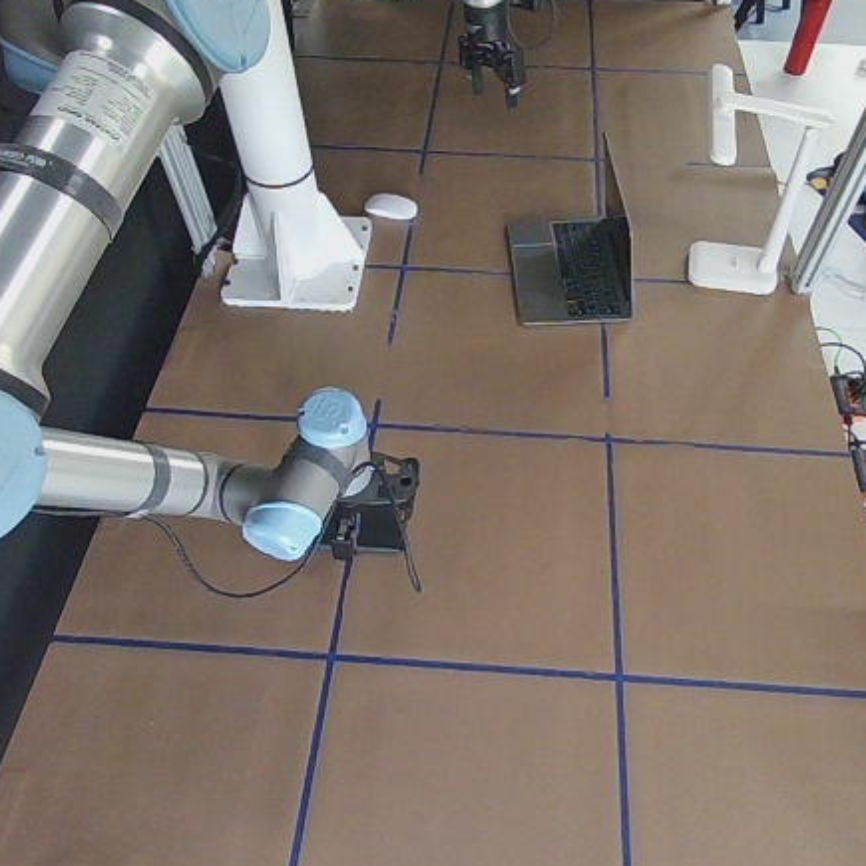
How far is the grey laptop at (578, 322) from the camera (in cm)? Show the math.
True size ≈ 20.5 cm
Edge pixels: (524, 325), (632, 319)
Size in the image = √((632 - 524)² + (325 - 319)²) = 108 px
Focal length ≈ 740 px
Depth = focal length · true size / size in the image = 740 · 20.5 / 108 = 140.5 cm
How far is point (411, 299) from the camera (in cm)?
142.8
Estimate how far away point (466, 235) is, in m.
1.544
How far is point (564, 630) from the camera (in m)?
1.044
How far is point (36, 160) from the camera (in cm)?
51.4
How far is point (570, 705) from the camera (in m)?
0.984
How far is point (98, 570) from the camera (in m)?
1.099
